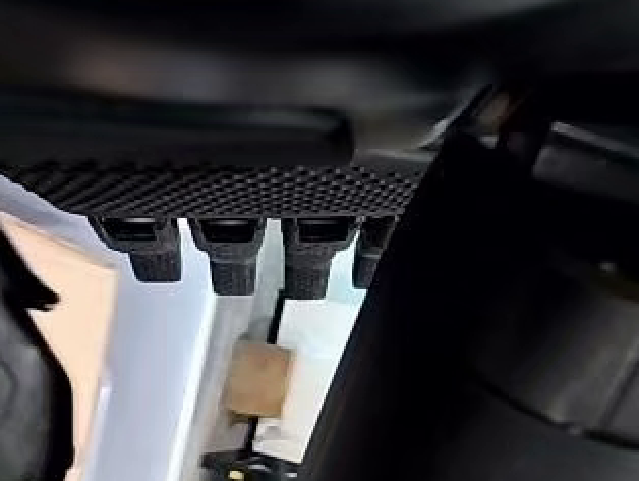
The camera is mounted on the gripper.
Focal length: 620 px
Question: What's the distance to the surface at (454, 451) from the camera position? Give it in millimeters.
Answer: 55

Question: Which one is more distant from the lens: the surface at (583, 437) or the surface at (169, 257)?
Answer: surface at (169, 257)

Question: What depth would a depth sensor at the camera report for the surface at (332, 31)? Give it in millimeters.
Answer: 48

